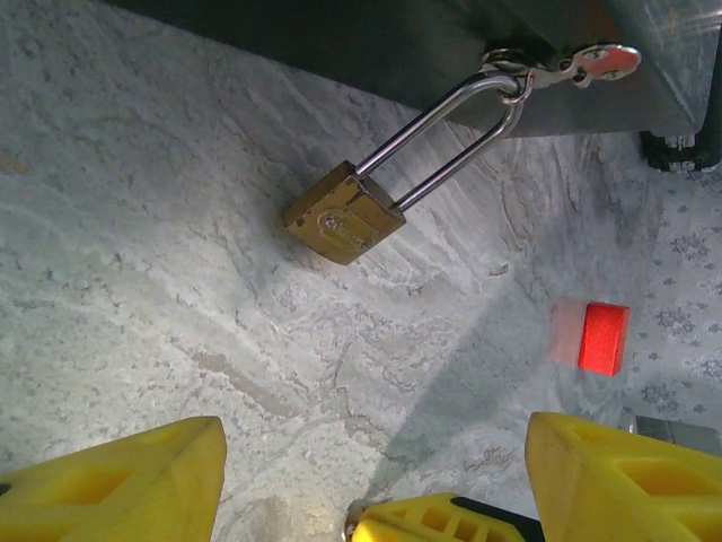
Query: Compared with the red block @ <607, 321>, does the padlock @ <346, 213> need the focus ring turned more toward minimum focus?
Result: yes
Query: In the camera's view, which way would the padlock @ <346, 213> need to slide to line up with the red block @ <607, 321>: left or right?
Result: right
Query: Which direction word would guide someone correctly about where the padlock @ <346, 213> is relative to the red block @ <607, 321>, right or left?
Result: left
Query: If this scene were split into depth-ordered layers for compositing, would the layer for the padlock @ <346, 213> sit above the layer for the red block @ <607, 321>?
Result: yes
